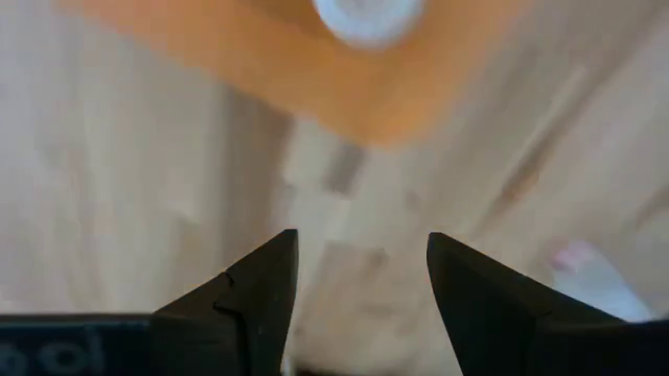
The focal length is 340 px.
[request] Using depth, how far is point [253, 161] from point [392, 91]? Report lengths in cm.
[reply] 8.6
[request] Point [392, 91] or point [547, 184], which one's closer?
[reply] point [392, 91]
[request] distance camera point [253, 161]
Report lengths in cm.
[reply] 19.3
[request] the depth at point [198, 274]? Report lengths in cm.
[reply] 24.6
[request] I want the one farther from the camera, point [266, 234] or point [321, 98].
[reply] point [266, 234]
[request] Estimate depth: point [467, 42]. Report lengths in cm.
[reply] 16.0
